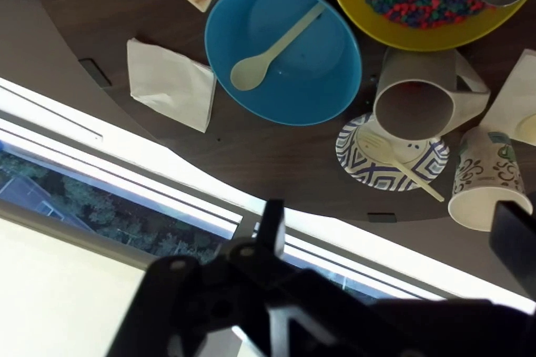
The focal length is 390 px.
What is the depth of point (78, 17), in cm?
51.7
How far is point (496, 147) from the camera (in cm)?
46.0
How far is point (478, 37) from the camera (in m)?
0.346
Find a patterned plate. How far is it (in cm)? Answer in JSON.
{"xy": [422, 155], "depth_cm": 55.0}
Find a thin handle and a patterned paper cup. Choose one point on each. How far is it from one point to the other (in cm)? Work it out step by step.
Thin handle: at (305, 21), depth ≈ 42.2 cm
Patterned paper cup: at (487, 180), depth ≈ 42.3 cm
Difference across the image ≈ 26.5 cm
Depth difference = 42.3 − 42.2 = 0.1 cm
Straight-line distance = √(difference across the image² + depth difference²) = √(26.5² + 0.1²) = 26.5 cm
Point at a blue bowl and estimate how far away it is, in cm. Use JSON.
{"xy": [307, 89], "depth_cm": 49.1}
